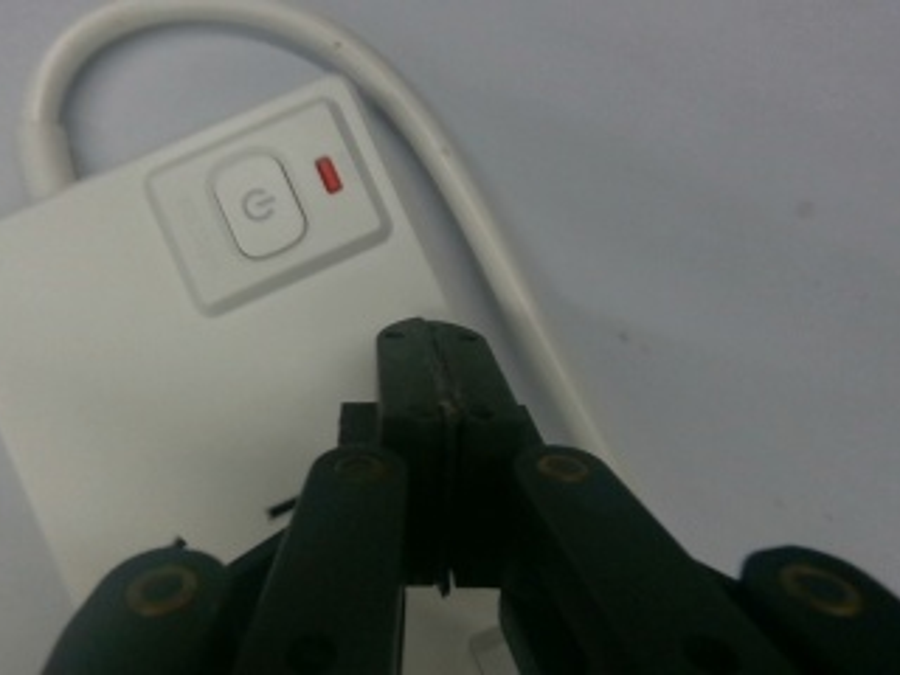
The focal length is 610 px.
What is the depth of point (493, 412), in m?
0.076
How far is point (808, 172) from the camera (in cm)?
13.6
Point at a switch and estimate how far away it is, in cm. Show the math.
Position in the image: (254, 189)
Endpoints: (239, 158), (279, 251)
Size in pixels = √((279 − 239)² + (251 − 158)²) = 101 px
True size ≈ 1.8 cm
Distance from the camera = focal length × true size / size in pixels = 610 × 1.8 / 101 = 10.9 cm
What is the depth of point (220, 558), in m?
0.110
